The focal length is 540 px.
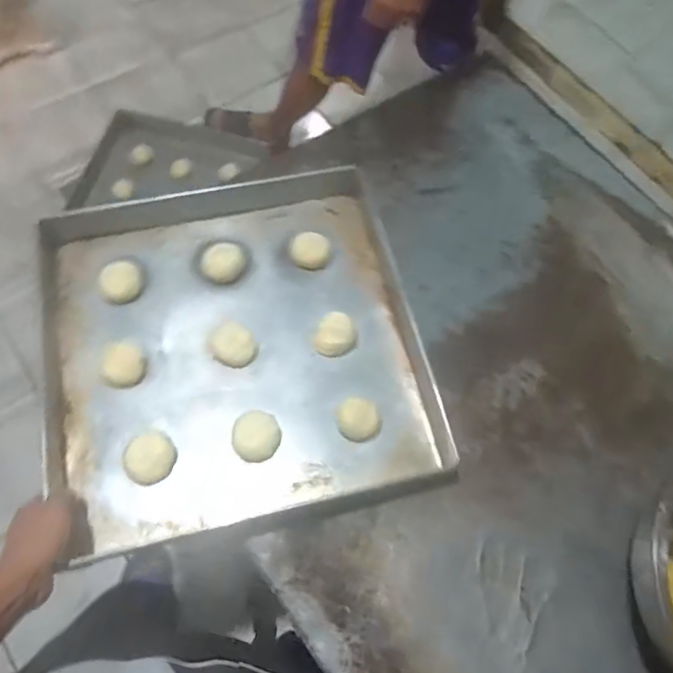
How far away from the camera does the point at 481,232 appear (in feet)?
2.76

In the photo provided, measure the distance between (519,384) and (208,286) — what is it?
0.45 meters

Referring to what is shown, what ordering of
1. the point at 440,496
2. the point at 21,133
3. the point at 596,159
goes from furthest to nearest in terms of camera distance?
the point at 21,133
the point at 596,159
the point at 440,496

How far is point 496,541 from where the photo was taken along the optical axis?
2.200 ft

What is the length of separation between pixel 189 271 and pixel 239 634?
470 mm

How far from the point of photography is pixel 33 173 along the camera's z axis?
1.75 m

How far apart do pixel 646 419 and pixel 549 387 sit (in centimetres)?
13.2

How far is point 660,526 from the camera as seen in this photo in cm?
56.2

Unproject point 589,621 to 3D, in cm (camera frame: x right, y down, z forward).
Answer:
(30.0, 33.9, 64.3)

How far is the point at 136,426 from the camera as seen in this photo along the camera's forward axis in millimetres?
683

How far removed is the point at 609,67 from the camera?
208.6 centimetres

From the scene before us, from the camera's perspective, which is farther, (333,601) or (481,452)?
(481,452)

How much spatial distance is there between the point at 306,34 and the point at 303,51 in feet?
0.16

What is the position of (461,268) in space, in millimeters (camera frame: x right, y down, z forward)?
(186, -101, 808)

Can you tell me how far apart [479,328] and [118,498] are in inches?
20.38

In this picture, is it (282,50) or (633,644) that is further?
(282,50)

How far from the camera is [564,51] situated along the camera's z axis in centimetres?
215.8

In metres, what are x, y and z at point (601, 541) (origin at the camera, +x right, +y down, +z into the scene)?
(0.327, 0.254, 0.670)

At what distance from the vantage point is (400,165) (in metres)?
0.87

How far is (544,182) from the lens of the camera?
35.63 inches

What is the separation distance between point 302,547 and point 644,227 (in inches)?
28.13

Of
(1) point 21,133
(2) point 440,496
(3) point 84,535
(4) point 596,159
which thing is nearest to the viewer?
(3) point 84,535
